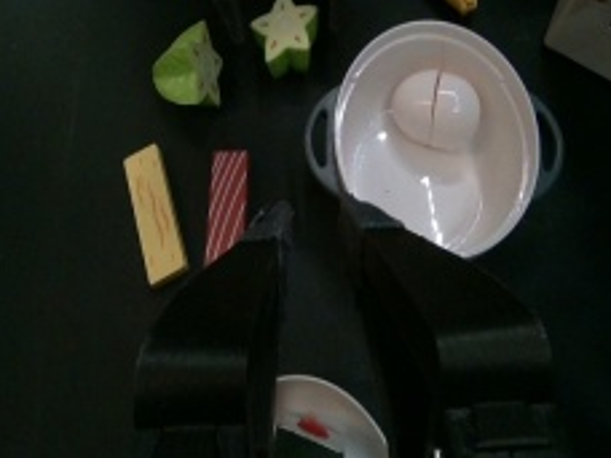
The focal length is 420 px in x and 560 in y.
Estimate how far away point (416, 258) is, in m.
0.097
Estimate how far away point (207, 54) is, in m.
0.298
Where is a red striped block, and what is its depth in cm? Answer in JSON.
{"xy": [229, 167], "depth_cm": 28.4}
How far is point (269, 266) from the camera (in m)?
0.098
